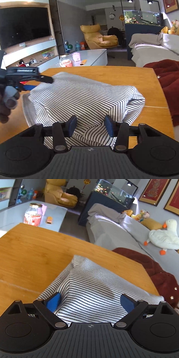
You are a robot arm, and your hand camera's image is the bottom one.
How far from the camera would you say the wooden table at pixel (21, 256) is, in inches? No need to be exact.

8

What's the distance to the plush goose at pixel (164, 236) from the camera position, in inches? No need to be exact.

38

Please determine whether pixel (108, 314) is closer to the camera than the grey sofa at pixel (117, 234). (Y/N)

Y

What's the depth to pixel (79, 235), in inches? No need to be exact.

70

